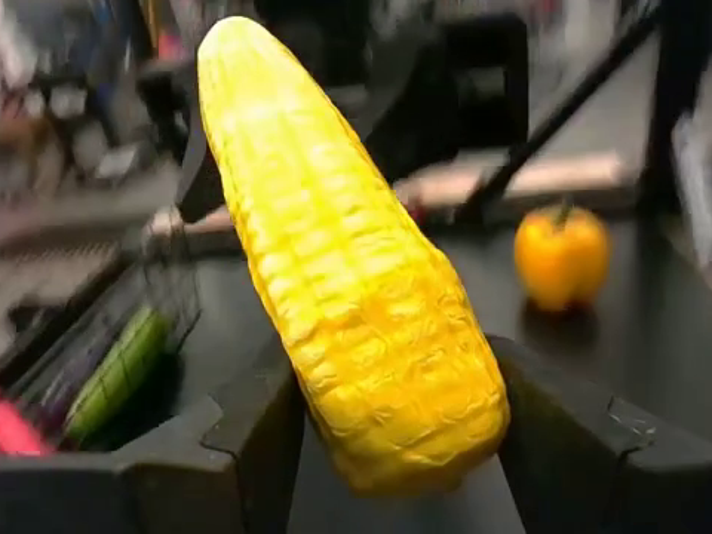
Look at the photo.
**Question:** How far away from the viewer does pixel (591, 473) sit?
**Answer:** Around 6.3 cm.

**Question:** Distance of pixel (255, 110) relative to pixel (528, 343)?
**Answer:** Around 37.2 cm.

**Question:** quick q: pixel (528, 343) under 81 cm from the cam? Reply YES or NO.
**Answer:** YES.

